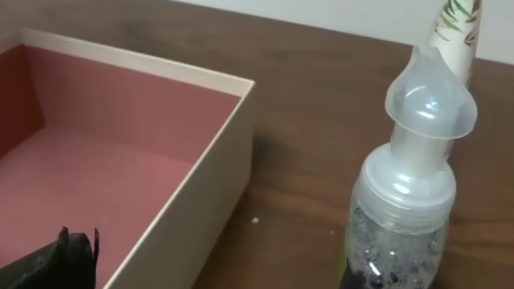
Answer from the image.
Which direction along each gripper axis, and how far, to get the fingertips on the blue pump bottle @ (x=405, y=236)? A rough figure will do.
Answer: Right 4 centimetres, then down 5 centimetres, then forward 7 centimetres
